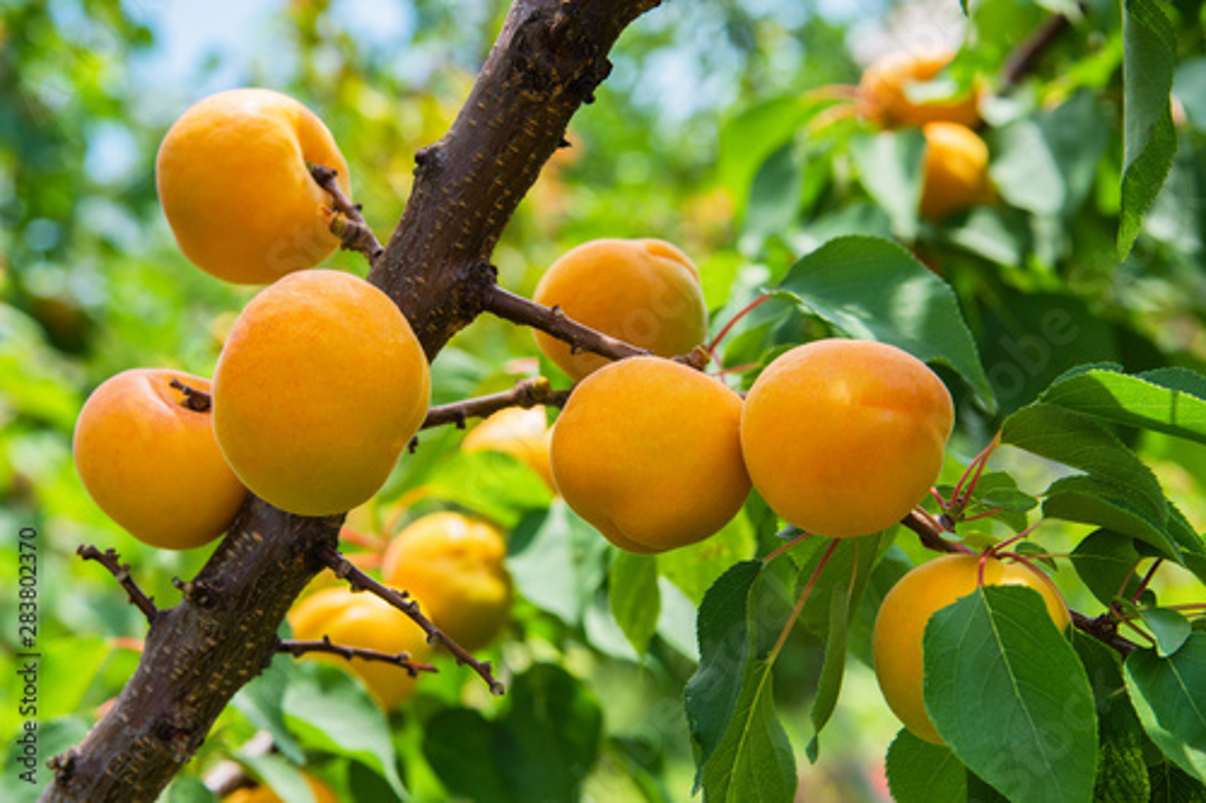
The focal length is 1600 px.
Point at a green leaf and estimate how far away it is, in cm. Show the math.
Position in the image: (719, 659)
Edge pixels: (698, 784), (741, 563)
Apparent span = √((741 − 698)² + (784 − 563)²) = 225 px
Physical span ≈ 5.0 cm
Depth = focal length × physical span / apparent span = 1600 × 5.0 / 225 = 35.6 cm
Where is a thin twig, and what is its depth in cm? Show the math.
Position in the image: (408, 611)
Edge pixels: (319, 548), (500, 683)
Apparent span = √((500 − 319)² + (683 − 548)²) = 226 px
Physical span ≈ 5.1 cm
Depth = focal length × physical span / apparent span = 1600 × 5.1 / 226 = 36.1 cm
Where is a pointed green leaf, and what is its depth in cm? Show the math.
Position in the image: (886, 302)
Edge pixels: (806, 256), (987, 379)
Apparent span = √((987 − 806)² + (379 − 256)²) = 219 px
Physical span ≈ 5.4 cm
Depth = focal length × physical span / apparent span = 1600 × 5.4 / 219 = 39.5 cm
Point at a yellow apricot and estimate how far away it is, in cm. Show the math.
Position in the image: (319, 391)
Edge pixels: (295, 512), (343, 273)
Apparent span = √((343 − 295)² + (512 − 273)²) = 244 px
Physical span ≈ 4.9 cm
Depth = focal length × physical span / apparent span = 1600 × 4.9 / 244 = 32.1 cm
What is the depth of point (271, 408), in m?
0.322
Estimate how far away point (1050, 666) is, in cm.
31.7
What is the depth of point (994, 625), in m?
0.325
